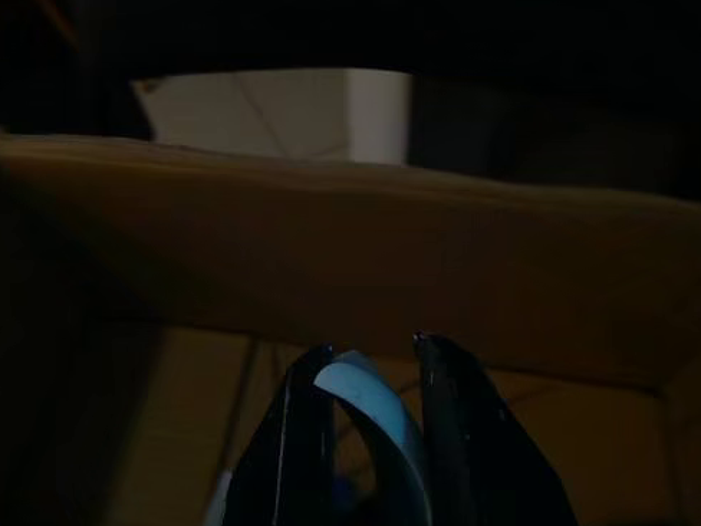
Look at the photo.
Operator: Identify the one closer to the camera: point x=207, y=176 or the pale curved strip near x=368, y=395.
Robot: pale curved strip near x=368, y=395
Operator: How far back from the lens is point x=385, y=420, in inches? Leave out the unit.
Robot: 3
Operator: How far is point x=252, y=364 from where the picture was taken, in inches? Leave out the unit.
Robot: 15
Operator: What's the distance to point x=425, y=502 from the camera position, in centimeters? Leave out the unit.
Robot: 8
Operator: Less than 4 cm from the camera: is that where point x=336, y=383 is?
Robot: no
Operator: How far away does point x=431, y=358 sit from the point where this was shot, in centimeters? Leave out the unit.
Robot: 9
